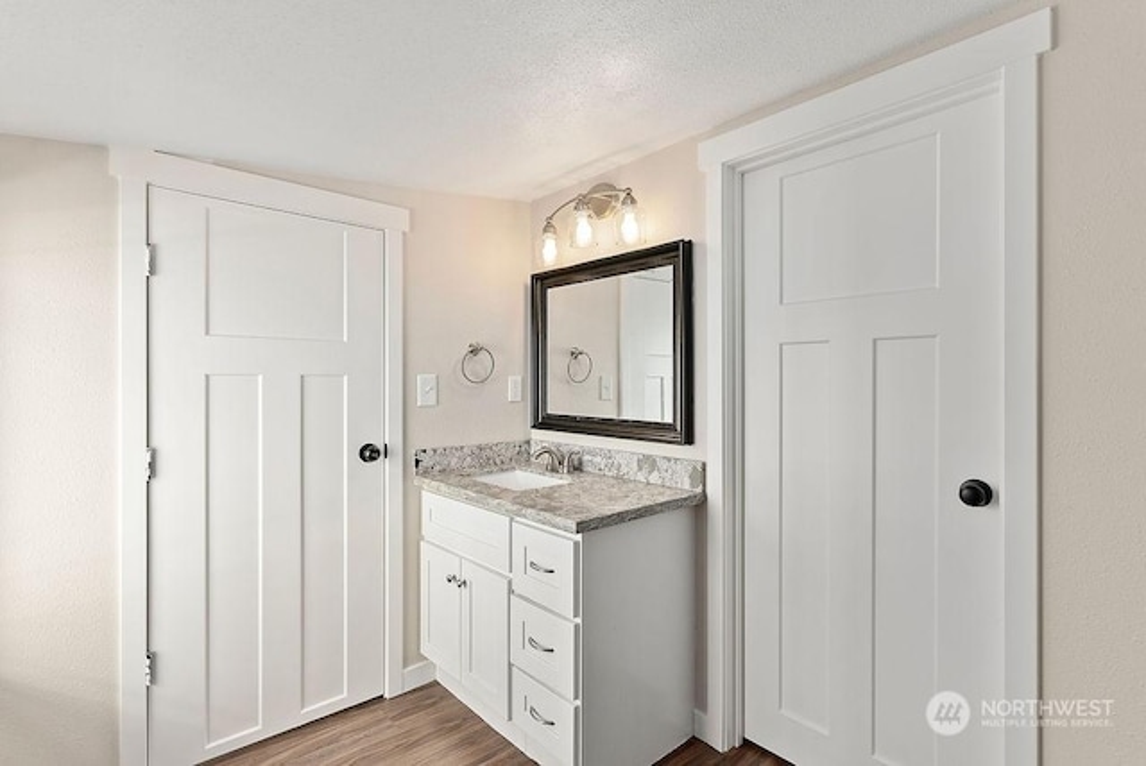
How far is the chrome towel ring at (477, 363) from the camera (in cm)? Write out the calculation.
Edges: (477, 342), (477, 384)
True size ≈ 19.9 cm
Size in the image = 384 − 342 = 42 px
Focal length ≈ 600 px
Distance from the camera = focal length × true size / size in the image = 600 × 19.9 / 42 = 284.3 cm
